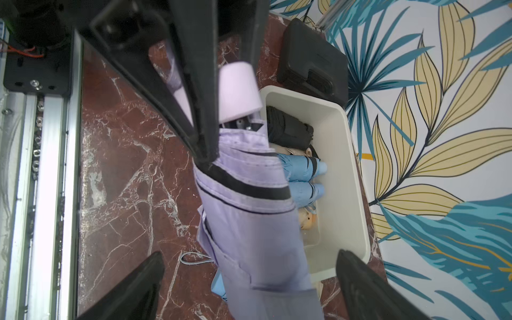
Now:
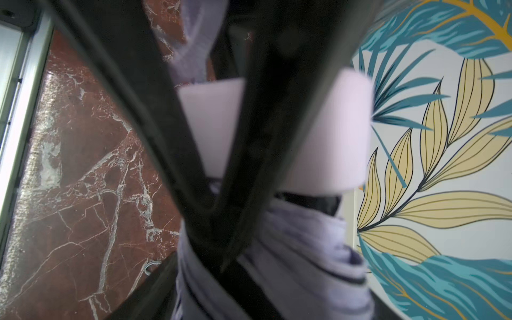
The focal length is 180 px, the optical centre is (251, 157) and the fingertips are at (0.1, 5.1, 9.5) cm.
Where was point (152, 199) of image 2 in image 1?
[175, 202]
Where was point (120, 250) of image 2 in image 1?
[158, 246]
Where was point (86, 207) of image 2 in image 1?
[128, 216]
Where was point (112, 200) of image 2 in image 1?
[145, 208]
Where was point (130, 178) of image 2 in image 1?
[156, 188]
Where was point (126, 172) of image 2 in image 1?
[151, 184]
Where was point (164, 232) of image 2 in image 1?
[191, 227]
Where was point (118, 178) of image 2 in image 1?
[146, 189]
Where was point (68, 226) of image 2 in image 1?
[118, 232]
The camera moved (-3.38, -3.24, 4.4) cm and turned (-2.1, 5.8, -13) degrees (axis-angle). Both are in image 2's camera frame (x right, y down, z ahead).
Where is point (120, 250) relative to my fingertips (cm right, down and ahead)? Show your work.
Same point in image 1: (158, 246)
Lens distortion: small
With the camera's turn undone = (158, 246) rotated by (2.1, -5.8, 13) degrees = (117, 217)
Parallax in y = 217 - 250 = -33 px
Pixels from centre = 217 - 157 = 60 px
Depth = (focal length · move down - pixels from centre · move ahead) / parallax = (180 · (-3.24) - 60 · 4.4) / (-33) = (-583.2 - 264) / (-33) = -847.2 / (-33) = 25.7 cm
Right of the camera ≈ -18.8 cm
Down from the camera ≈ 12.4 cm
Offset = (right, down, depth) - fingertips = (-18.8, 12.4, 25.7) - (0.1, 5.1, 9.5) = (-18.9, 7.3, 16.2) cm
Between the fingers? no
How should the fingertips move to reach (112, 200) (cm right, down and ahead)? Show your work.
Same point in image 1: (145, 208)
Lens distortion: small, but non-square pixels can throw off triangulation
Depth by eye ≈ 25.2 cm
Right of the camera ≈ -19.5 cm
Down from the camera ≈ 5.7 cm
Offset = (right, down, depth) - fingertips = (-19.5, 5.7, 25.2) - (0.1, 5.1, 9.5) = (-19.6, 0.6, 15.7) cm
Between the fingers? no
